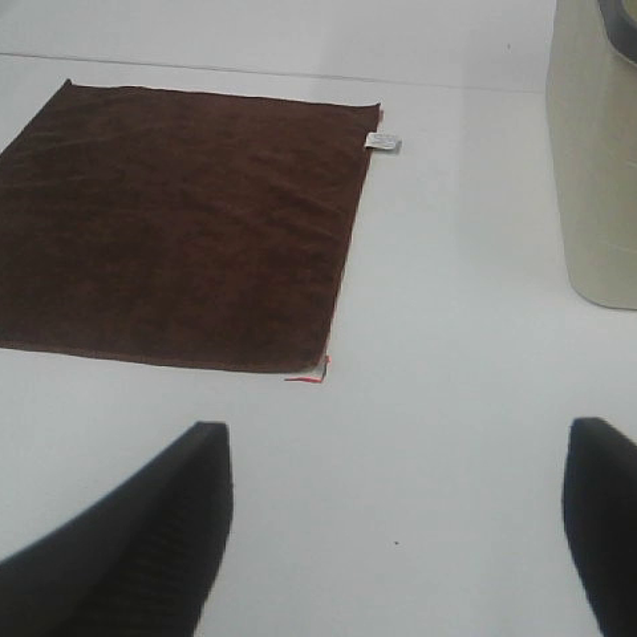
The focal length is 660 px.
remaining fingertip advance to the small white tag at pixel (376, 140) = 37 centimeters
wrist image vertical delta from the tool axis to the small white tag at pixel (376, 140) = up by 1 centimeter
